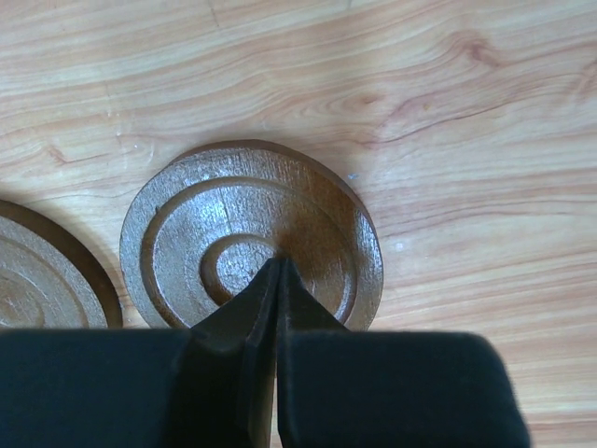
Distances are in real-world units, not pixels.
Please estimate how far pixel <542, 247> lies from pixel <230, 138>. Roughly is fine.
13 centimetres
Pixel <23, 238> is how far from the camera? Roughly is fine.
15 centimetres
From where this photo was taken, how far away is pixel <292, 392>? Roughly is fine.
3 centimetres
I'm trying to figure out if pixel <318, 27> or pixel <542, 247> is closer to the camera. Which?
Pixel <318, 27>
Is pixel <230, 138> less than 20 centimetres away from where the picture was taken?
Yes
